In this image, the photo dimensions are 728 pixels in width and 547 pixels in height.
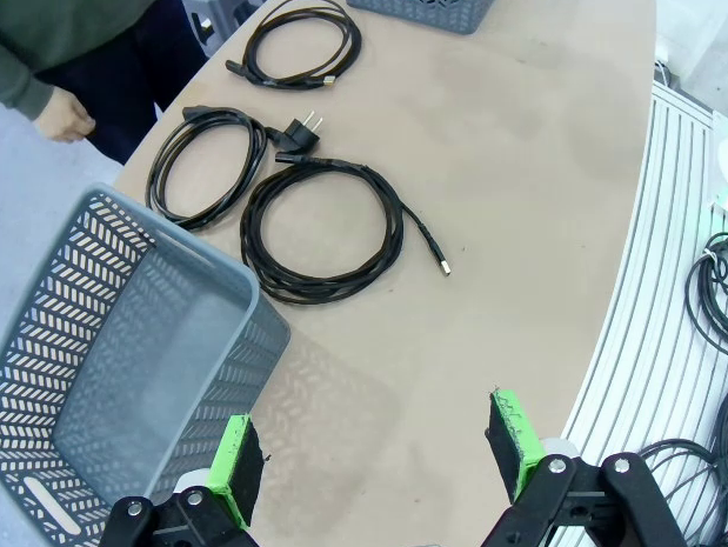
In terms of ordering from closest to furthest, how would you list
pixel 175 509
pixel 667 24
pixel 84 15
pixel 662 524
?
pixel 662 524 < pixel 175 509 < pixel 84 15 < pixel 667 24

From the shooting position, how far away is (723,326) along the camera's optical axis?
0.477m

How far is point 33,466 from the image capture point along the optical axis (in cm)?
31.5

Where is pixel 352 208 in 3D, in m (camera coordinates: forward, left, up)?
(0.440, 0.012, 0.067)

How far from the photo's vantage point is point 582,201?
420 mm

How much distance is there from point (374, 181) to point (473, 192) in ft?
0.343

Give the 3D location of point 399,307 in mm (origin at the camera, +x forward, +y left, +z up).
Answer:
(403, -33, -32)

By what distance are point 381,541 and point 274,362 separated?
196 mm

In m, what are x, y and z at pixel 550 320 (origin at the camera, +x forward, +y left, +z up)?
(0.385, -0.181, -0.045)

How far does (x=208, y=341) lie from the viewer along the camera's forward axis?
40.6 cm

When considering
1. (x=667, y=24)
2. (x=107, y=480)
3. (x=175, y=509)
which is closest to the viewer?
(x=175, y=509)

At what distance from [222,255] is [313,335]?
0.140 metres

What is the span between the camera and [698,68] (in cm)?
116.3

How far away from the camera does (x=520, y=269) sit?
1.325 ft

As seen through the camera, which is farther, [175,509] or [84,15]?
[84,15]

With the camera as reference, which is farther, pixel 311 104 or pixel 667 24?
pixel 667 24

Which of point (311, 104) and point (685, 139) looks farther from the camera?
point (685, 139)

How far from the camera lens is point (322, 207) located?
44.4 centimetres

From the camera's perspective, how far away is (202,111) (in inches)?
19.01

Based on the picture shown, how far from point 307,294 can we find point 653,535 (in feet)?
1.201

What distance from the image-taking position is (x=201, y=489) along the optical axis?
0.090 meters

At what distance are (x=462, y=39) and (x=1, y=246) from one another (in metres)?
2.123

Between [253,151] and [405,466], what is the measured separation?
364 mm
